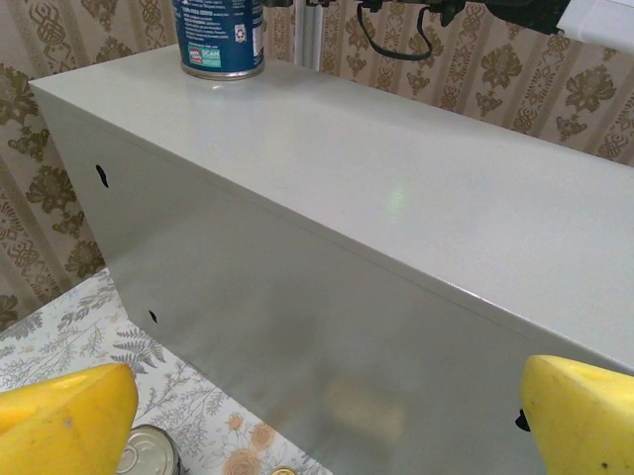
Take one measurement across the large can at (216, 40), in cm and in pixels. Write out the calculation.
True size ≈ 7.7 cm
Edge pixels: (178, 40), (262, 40)
Size in pixels = 262 - 178 = 84 px
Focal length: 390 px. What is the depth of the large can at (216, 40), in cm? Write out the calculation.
Distance = focal length × true size / size in pixels = 390 × 7.7 / 84 = 35.8 cm
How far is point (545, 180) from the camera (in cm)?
27.8
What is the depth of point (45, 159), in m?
0.511
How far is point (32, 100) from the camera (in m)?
0.470
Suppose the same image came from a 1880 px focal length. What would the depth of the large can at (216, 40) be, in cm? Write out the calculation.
Distance = focal length × true size / size in pixels = 1880 × 7.7 / 84 = 172.3 cm
